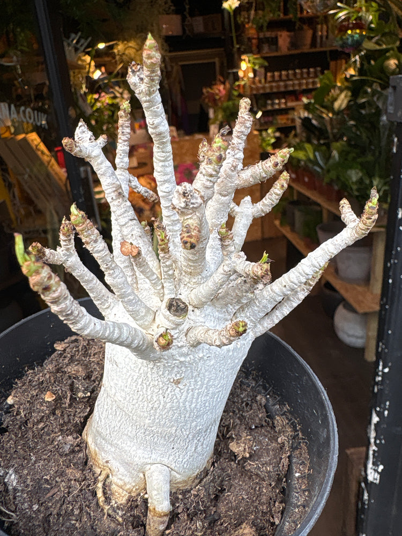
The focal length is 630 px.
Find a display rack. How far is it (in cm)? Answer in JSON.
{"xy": [347, 290], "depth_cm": 172.2}
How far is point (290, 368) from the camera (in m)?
0.920
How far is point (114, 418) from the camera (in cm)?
85.1
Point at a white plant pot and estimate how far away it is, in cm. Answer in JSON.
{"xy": [350, 326], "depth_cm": 176.5}
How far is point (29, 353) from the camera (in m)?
0.980
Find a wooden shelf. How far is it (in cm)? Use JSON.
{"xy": [342, 287], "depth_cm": 173.9}
